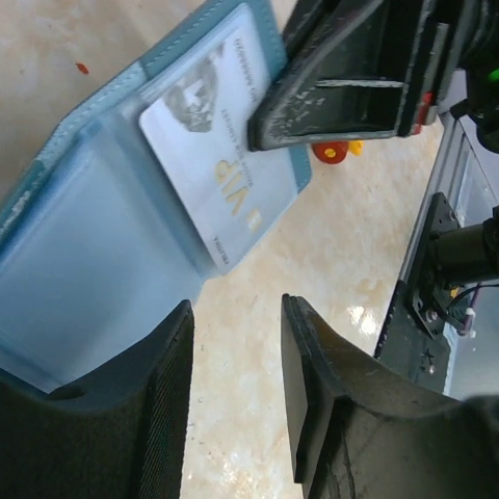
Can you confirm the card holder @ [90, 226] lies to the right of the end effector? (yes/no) no
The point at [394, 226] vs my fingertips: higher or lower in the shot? higher
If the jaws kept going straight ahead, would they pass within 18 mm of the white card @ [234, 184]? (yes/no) yes
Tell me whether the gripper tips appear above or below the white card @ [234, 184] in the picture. below
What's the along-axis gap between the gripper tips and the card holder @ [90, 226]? about 11 mm
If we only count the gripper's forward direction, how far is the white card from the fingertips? about 53 mm
